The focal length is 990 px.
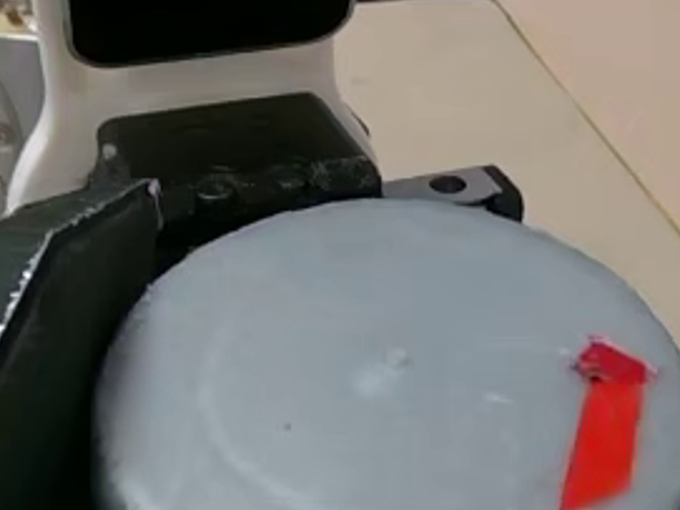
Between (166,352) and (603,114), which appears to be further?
(603,114)

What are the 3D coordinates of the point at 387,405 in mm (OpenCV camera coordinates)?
(4, 11, 77)

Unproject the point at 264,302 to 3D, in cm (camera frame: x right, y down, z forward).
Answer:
(-0.6, 0.4, 8.7)

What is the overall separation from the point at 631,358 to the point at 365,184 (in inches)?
2.30

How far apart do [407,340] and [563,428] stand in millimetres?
15

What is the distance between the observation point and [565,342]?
0.083 metres

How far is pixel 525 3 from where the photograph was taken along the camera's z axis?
66.1 cm

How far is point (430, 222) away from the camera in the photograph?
0.096 metres

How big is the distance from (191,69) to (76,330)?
7.6 cm

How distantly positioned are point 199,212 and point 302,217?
0.030 metres

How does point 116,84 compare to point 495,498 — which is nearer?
point 495,498

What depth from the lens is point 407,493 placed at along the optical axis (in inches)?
2.80

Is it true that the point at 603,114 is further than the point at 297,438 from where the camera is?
Yes

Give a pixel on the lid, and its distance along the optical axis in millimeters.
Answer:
[392, 448], 74 millimeters

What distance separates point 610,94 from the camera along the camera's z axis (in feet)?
1.885

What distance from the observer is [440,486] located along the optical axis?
0.071 m

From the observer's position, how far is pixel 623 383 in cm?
8.0

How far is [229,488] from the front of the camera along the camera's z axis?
73mm
